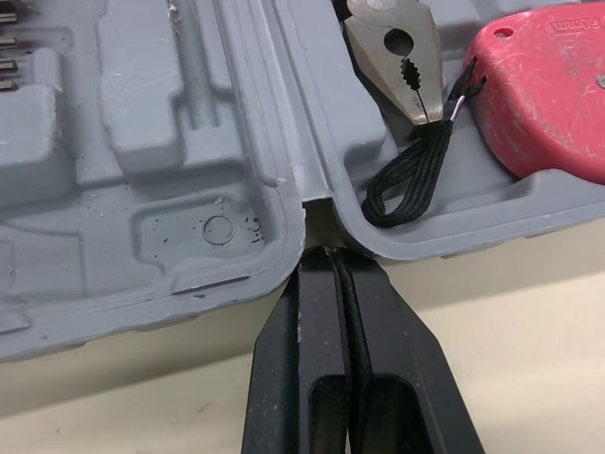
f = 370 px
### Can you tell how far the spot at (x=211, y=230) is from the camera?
3.6 inches.

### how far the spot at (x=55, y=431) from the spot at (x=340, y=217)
3.3 inches.

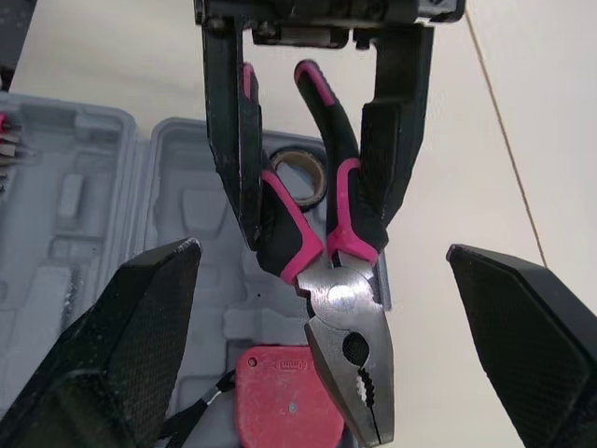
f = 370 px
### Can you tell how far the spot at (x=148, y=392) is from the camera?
2.6 inches.

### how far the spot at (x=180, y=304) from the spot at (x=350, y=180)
3.0 inches.

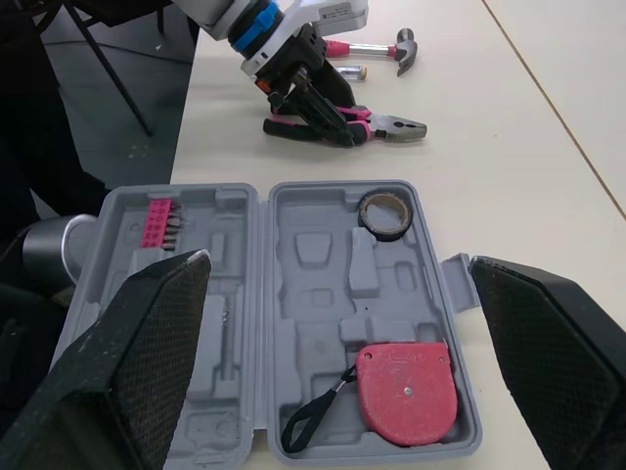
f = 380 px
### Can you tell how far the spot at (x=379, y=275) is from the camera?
10.9 inches.

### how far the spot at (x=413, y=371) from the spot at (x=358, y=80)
12.7 inches.

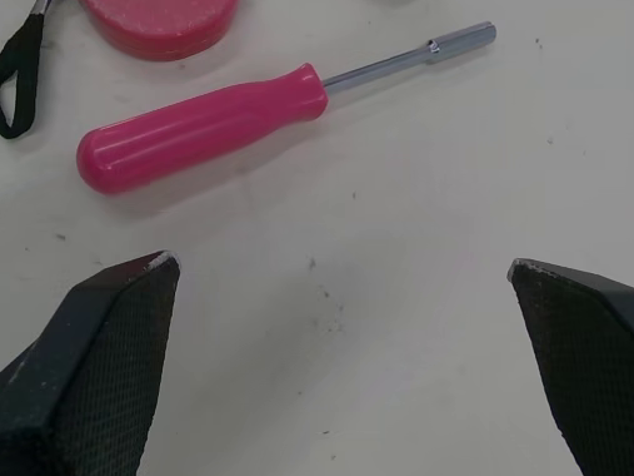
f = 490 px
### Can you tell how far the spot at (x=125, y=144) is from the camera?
5.9 inches.

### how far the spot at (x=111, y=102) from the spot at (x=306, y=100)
2.7 inches.

